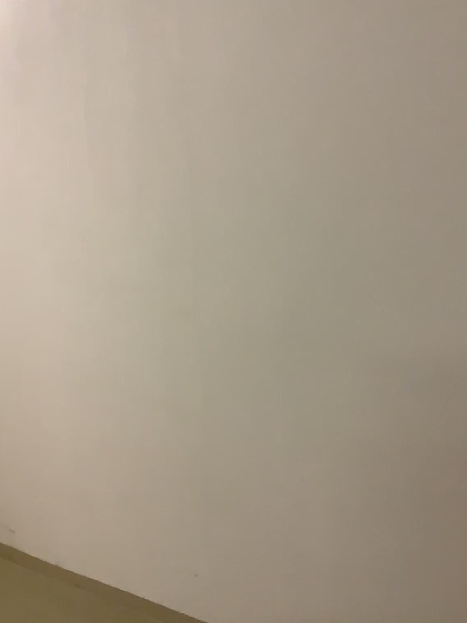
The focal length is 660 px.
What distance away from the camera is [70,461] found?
2352mm

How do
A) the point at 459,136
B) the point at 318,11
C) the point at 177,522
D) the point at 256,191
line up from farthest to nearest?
the point at 177,522, the point at 256,191, the point at 318,11, the point at 459,136

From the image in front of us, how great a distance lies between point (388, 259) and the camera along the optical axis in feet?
5.10

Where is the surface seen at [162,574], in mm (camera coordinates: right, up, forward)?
(-234, -865, 2205)

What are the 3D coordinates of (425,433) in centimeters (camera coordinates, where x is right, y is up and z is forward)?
(47, -30, 160)

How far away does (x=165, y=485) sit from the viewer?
6.95 ft

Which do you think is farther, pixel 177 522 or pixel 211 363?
pixel 177 522

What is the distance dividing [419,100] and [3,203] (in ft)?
4.84

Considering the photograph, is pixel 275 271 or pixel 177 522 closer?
pixel 275 271

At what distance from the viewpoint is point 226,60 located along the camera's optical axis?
5.53ft

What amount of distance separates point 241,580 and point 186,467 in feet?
1.23

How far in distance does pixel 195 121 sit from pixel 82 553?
1.59m

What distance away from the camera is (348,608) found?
5.97 ft

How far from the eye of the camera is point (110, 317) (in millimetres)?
2099

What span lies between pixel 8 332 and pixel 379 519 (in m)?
1.45

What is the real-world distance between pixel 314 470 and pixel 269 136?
2.95 ft

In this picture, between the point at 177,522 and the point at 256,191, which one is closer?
the point at 256,191

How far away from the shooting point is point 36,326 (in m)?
2.31

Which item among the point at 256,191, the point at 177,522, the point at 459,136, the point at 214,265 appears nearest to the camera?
the point at 459,136

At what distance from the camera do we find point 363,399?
1.67 meters

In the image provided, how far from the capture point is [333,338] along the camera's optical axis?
5.53ft

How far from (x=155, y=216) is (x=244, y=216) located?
0.31 meters

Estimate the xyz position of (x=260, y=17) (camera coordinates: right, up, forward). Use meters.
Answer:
(0.07, 0.74, 1.61)
